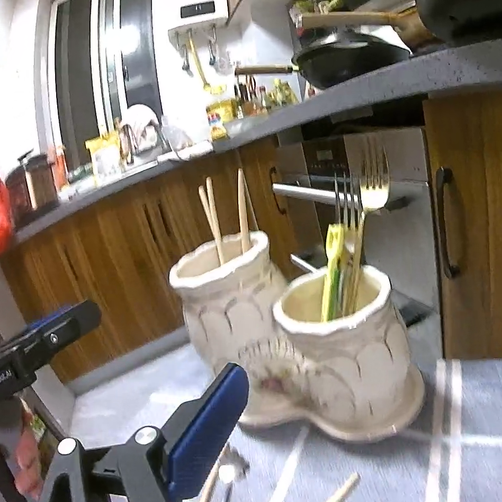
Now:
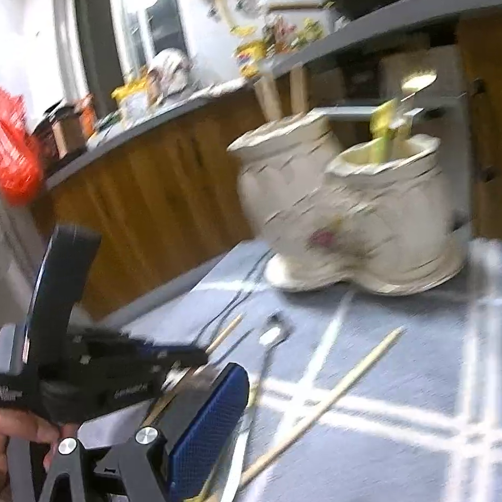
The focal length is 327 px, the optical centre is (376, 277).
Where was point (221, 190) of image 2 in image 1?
hidden
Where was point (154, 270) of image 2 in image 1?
[122, 336]
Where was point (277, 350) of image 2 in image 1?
[236, 488]
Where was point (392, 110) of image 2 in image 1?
[343, 233]
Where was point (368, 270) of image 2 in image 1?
[322, 416]
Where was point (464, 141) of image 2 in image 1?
[430, 234]
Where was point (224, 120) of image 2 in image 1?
[191, 185]
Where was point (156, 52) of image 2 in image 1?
[129, 105]
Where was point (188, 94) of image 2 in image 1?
[158, 154]
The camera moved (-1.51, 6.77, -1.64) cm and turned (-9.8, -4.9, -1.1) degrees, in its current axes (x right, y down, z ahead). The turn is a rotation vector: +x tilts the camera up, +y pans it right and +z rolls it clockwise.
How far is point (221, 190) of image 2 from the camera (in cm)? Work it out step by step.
Same point in image 1: hidden, so can't triangulate
Estimated depth ≈ 122.4 cm
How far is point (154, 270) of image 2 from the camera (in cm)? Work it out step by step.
Same point in image 1: (122, 336)
Lens distortion: too large to triangulate
Estimated depth ≈ 120.0 cm
